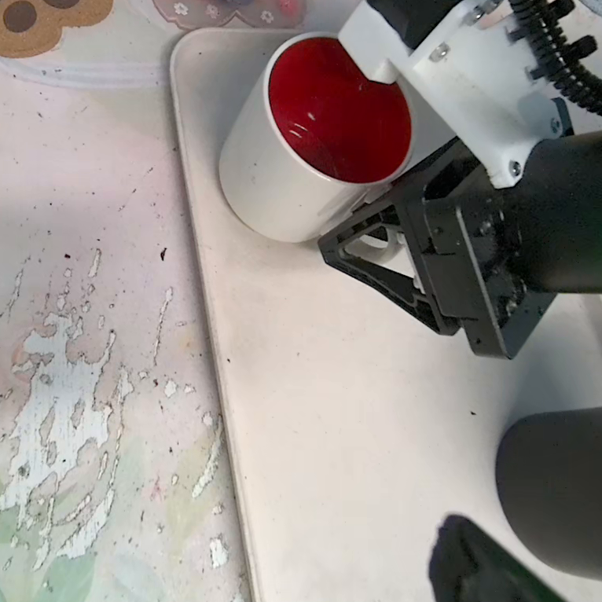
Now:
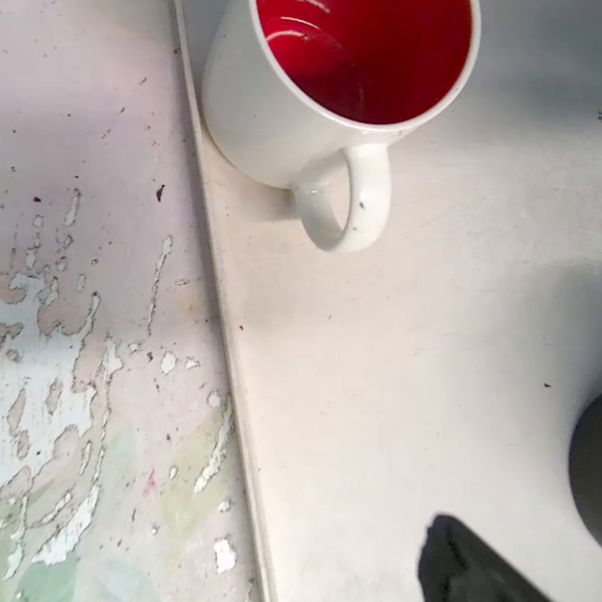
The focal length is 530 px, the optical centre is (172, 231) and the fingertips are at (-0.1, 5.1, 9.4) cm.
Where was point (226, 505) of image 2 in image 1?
[219, 509]
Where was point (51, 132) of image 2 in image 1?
[79, 205]
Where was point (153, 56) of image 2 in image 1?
[158, 151]
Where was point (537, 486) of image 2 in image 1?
[471, 495]
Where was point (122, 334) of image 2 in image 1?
[134, 364]
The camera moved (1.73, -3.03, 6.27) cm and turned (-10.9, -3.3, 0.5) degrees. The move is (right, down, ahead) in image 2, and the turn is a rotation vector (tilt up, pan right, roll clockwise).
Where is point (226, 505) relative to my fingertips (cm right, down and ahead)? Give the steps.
Match in image 1: (219, 509)
Lens distortion: small
Corrected for the turn = (219, 509) rotated by (10.9, 3.3, -0.5) degrees = (247, 392)
Parallax in y = 392 - 505 = -113 px
Pixels from centre = 392 - 231 = 161 px
Depth = (focal length * move down - pixels from centre * move ahead) / parallax = (530 * (-3.03) - 161 * 6.27) / (-113) = (-1605.9 - 1009.47) / (-113) = -2615.37 / (-113) = 23.1 cm
Right of the camera: about 2.4 cm
Down from the camera: about 11.2 cm
From the fingertips = (right, down, depth) - fingertips = (2.4, 11.2, 23.1) - (-0.1, 5.1, 9.4) = (2.5, 6.1, 13.7) cm
Between the fingers? no
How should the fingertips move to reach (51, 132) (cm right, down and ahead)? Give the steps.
Match in image 1: (79, 205)
Lens distortion: small
Corrected for the turn = (79, 205) rotated by (10.9, 3.3, -0.5) degrees = (107, 103)
Parallax in x = 107 - 51 = 56 px
Pixels from centre = 107 - 172 = -65 px
Depth = (focal length * move right - pixels from centre * move ahead) / parallax = (530 * 1.73 - (-65) * 6.27) / 56 = (916.9 - (-407.55)) / 56 = 1324.45 / 56 = 23.7 cm
Right of the camera: about -5.4 cm
Down from the camera: about -4.1 cm
From the fingertips = (right, down, depth) - fingertips = (-5.4, -4.1, 23.7) - (-0.1, 5.1, 9.4) = (-5.3, -9.2, 14.3) cm
Between the fingers? no
